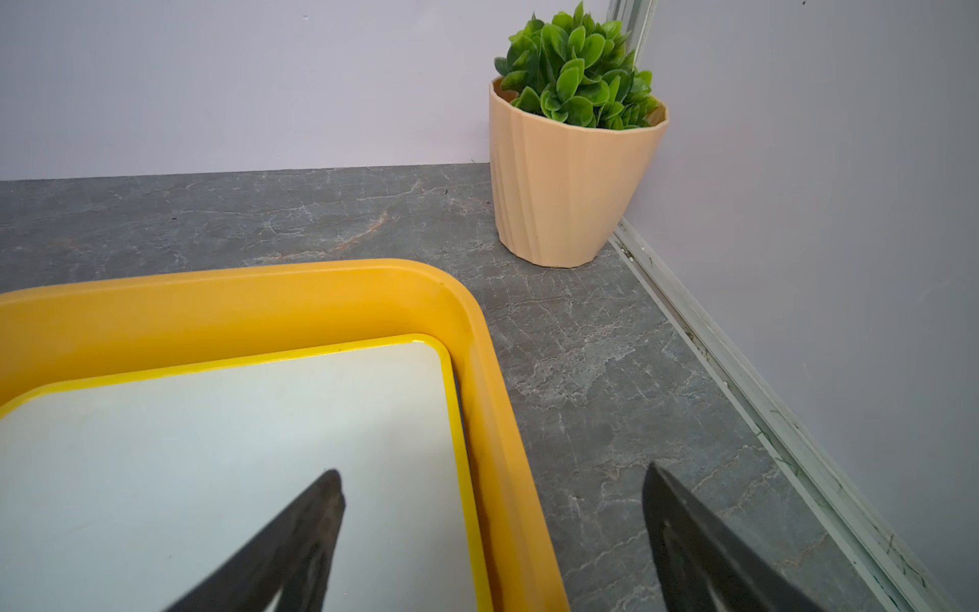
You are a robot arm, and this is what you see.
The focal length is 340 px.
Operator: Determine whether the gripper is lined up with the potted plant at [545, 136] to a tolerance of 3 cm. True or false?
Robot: False.
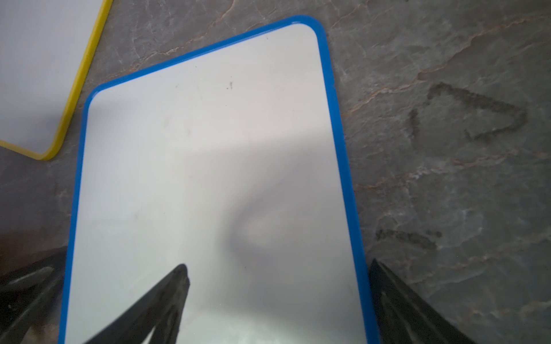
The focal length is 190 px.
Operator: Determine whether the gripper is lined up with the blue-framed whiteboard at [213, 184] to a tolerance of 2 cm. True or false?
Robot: False.
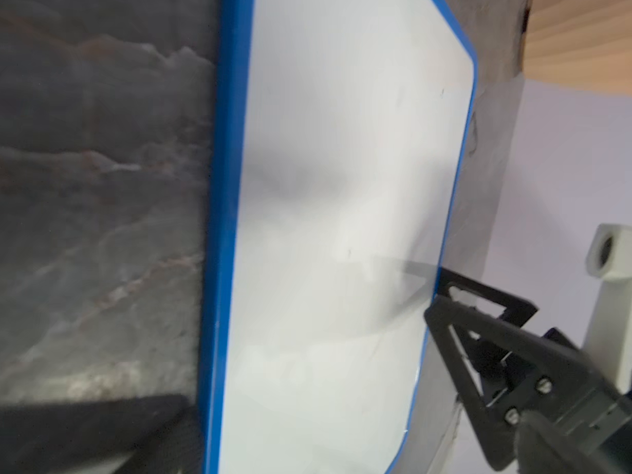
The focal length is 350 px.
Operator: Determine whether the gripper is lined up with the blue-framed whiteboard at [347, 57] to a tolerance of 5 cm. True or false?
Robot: False.
